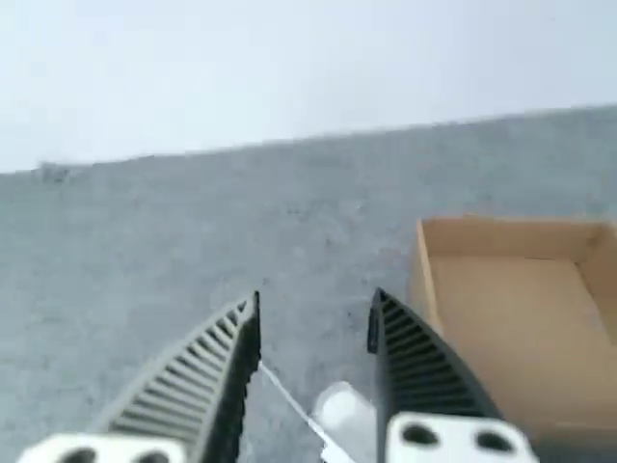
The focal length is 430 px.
Need depth of the spot at pixel x=611, y=236 from the camera.
0.335 meters
Which is further into the scene, the cardboard box @ x=520, y=309 or the spot at pixel x=336, y=77?
the spot at pixel x=336, y=77
What's the depth of the spot at pixel x=295, y=278 in this frame?
0.375 meters
What distance separates the spot at pixel x=394, y=358 from the camera?
0.098 meters
